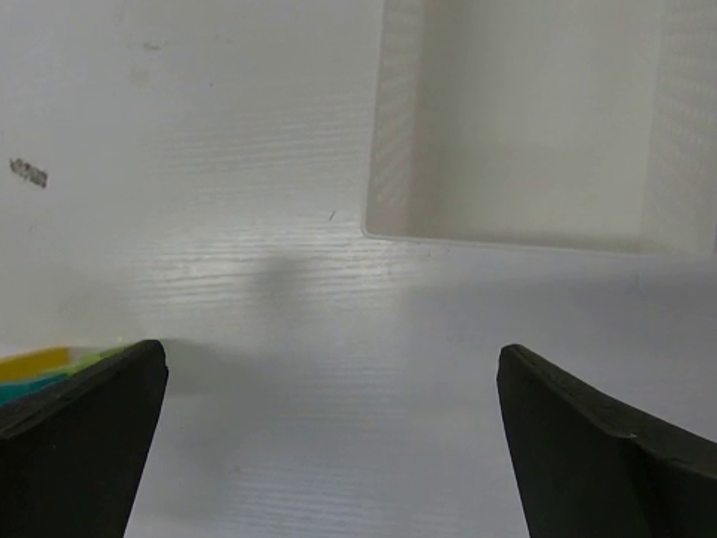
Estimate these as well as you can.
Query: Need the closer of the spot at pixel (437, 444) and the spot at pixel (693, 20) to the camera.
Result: spot at pixel (693, 20)
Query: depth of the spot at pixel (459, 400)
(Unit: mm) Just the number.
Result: 312
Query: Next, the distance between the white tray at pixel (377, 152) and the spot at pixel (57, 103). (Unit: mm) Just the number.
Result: 210
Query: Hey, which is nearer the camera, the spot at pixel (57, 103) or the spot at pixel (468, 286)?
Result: spot at pixel (468, 286)
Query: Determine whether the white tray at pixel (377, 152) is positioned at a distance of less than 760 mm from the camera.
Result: Yes.
